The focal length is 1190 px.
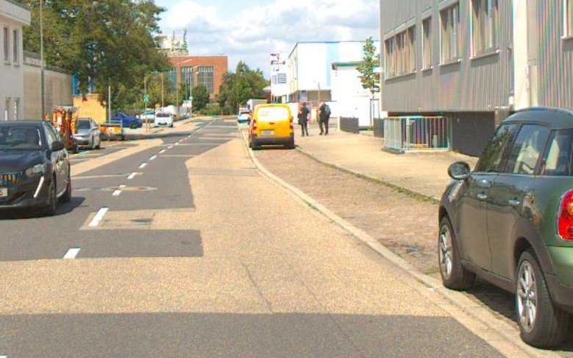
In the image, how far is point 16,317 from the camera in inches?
349

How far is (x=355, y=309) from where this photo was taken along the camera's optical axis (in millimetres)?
9580

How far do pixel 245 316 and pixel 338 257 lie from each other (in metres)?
4.38

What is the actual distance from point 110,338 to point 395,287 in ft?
11.7

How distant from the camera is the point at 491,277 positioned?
9716 mm

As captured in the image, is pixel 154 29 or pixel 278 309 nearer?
pixel 278 309

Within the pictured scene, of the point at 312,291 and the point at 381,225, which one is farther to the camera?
the point at 381,225

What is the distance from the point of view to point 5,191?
18.1 metres

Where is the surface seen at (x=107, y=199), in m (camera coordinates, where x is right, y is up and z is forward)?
(-3.22, -0.37, 21.24)

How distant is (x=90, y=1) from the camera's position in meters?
70.0

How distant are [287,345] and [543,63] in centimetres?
1722

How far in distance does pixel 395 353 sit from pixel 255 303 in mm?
1914

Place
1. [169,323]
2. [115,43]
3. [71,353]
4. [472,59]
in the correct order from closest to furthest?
[71,353], [169,323], [472,59], [115,43]

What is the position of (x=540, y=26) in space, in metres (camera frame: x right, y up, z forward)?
(5.14, 2.96, 24.35)

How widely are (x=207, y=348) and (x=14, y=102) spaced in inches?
1889

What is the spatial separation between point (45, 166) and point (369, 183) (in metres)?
9.29

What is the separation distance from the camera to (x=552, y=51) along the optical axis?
2352 cm

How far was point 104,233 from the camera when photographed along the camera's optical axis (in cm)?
1503

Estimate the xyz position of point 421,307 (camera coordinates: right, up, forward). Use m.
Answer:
(1.08, -0.98, 9.70)

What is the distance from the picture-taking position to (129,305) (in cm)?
950

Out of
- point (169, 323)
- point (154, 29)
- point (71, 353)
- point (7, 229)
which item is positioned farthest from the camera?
point (154, 29)

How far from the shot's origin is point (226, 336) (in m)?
8.28

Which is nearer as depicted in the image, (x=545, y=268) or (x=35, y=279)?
(x=545, y=268)
